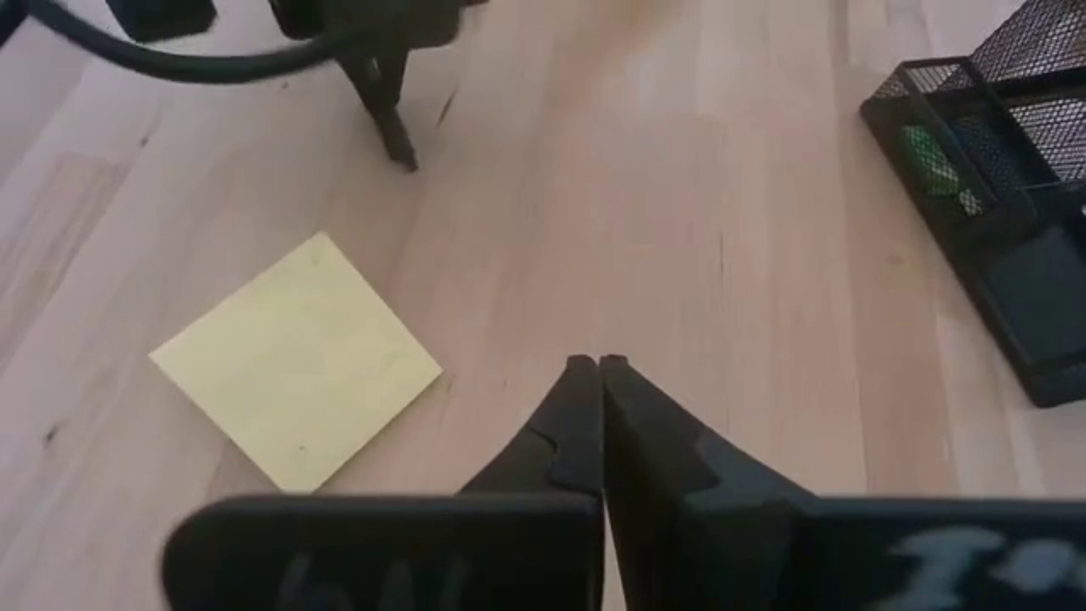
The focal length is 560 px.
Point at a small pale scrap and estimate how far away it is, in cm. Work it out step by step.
Position in the image: (299, 364)
Edge pixels: (223, 430), (377, 297)
Apparent size = √((377 - 223)² + (430 - 297)²) = 203 px
True size ≈ 7.4 cm
Depth = focal length × true size / apparent size = 560 × 7.4 / 203 = 20.4 cm
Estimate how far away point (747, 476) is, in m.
0.064
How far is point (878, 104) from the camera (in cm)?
34.9
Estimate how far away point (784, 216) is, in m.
0.316
